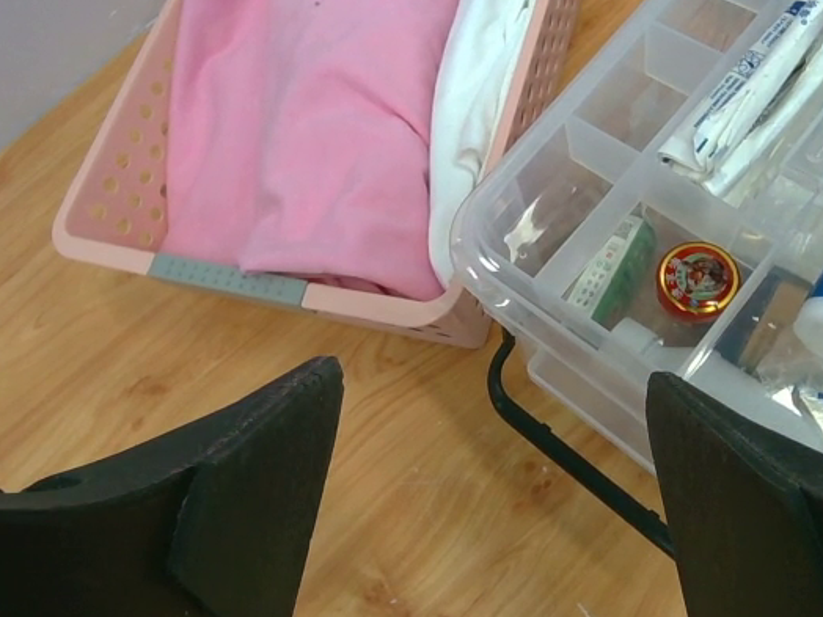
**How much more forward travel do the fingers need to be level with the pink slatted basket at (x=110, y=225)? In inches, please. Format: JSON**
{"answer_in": 5.7}

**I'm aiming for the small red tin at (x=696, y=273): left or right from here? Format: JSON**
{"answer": "right"}

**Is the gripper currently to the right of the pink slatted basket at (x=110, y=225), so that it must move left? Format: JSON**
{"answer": true}

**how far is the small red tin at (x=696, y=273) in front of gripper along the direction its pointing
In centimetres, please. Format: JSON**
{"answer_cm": 4.9}

